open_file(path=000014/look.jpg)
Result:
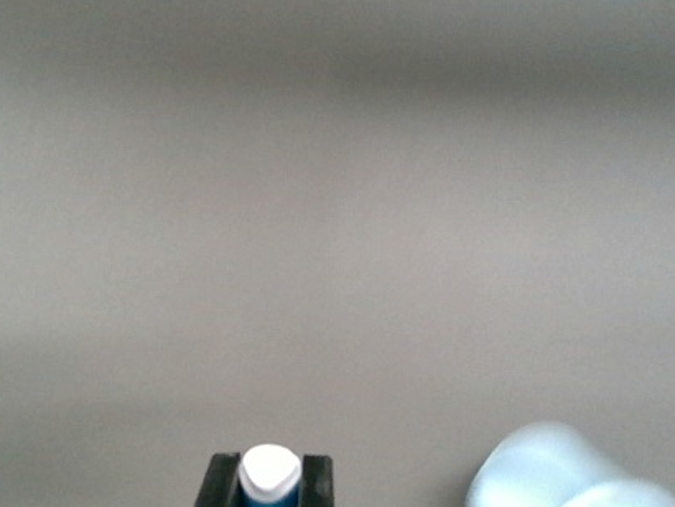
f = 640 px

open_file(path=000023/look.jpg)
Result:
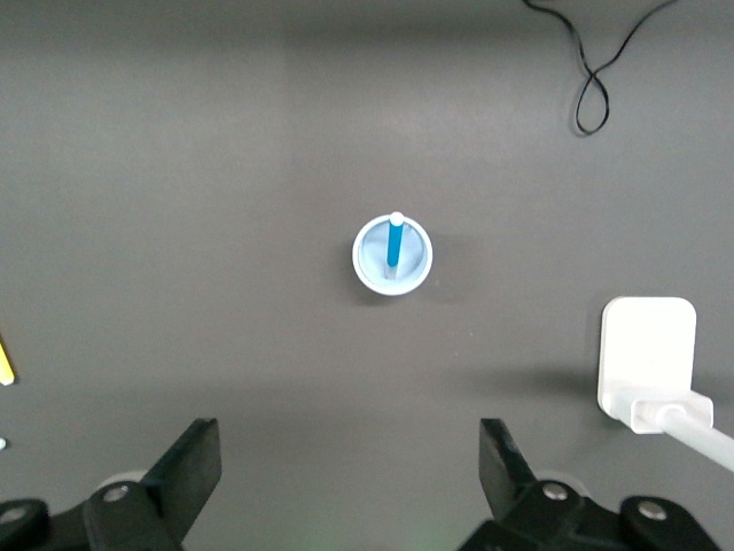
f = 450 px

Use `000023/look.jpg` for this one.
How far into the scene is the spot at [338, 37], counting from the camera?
about 570 mm
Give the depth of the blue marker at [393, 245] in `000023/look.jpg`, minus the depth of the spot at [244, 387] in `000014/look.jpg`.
99 mm
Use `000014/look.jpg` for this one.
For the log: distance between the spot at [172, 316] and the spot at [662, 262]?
about 331 mm
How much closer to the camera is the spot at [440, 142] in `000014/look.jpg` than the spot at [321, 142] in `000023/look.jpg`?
170 mm
